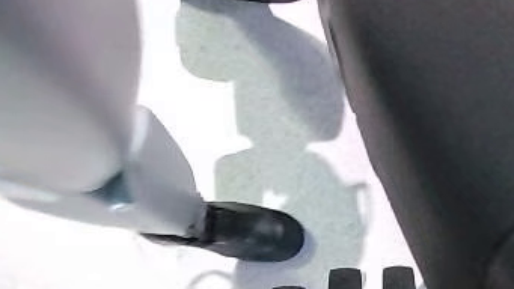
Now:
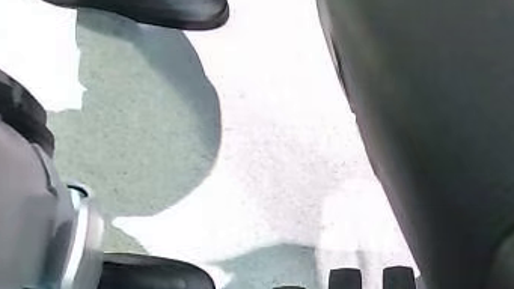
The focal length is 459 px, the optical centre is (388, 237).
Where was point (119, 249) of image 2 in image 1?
[229, 197]
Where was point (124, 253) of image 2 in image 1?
[233, 202]
